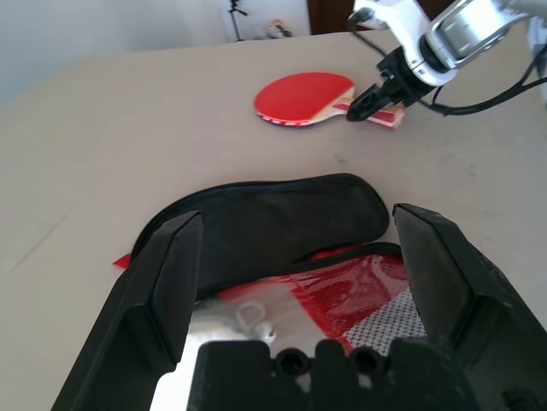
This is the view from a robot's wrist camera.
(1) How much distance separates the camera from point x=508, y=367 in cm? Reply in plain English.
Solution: Around 6.8 cm.
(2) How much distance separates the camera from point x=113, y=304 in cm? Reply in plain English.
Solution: Around 7.7 cm.
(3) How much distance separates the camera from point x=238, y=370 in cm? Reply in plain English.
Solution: Around 6.0 cm.
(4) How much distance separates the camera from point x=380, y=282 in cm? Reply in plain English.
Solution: Around 29.1 cm.
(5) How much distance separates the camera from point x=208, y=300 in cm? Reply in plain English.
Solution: Around 31.8 cm.
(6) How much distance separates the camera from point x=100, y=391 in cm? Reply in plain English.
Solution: Around 6.4 cm.
